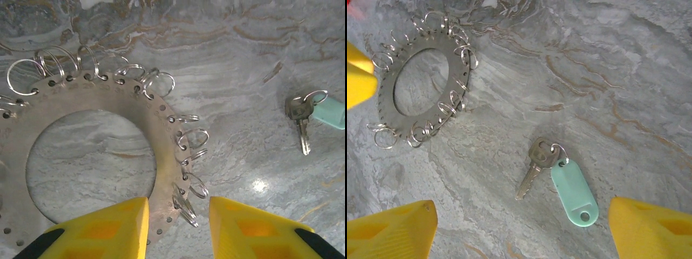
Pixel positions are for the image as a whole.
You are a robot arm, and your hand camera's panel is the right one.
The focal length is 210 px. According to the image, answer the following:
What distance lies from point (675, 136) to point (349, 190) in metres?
0.332

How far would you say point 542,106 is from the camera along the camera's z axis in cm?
17.8

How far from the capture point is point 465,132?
0.662 ft

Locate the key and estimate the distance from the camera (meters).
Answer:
(532,167), 0.167 meters

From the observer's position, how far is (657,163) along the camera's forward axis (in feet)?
0.447

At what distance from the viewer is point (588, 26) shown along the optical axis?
17.9cm

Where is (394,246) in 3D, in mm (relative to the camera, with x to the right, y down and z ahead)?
(-39, 36, 65)

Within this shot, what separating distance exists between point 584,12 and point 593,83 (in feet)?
0.228

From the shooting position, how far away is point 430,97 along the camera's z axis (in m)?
0.232

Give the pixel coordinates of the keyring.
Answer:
[422, 81]

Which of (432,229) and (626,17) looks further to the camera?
(626,17)

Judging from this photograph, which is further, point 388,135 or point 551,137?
point 388,135

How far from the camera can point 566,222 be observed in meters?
0.149

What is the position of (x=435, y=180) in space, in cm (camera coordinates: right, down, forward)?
(-8.2, 4.8, 20.2)

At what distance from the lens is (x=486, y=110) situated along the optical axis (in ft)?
0.652

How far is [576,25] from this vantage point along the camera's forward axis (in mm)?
183

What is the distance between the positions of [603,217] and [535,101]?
10.2 cm

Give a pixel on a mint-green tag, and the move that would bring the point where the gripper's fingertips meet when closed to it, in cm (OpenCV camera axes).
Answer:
(573, 194), offset (3.7, 1.1, 5.7)

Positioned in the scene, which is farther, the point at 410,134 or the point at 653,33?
the point at 410,134

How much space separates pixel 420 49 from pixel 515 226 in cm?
23.1
